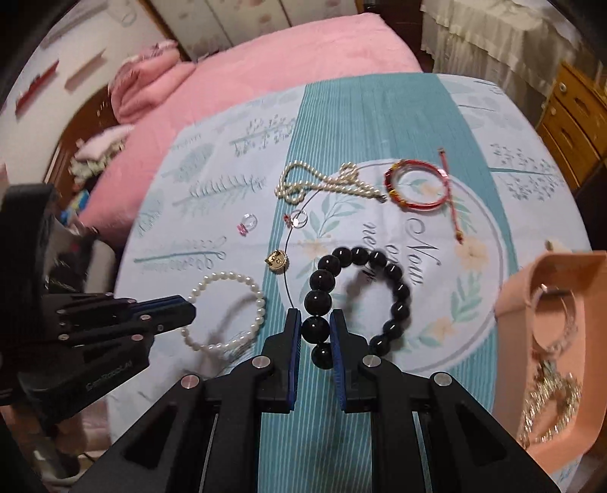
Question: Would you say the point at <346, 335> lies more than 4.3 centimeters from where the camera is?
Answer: yes

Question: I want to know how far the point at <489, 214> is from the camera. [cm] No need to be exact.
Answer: It's 17 centimeters away.

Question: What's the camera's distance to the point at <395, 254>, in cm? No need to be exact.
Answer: 18 centimeters, roughly.

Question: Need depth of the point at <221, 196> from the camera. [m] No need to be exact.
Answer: Estimated at 0.27 meters.

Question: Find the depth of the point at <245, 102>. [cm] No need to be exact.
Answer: Looks like 36 centimeters.

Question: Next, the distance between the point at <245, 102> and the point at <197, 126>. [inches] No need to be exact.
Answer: About 5 inches.

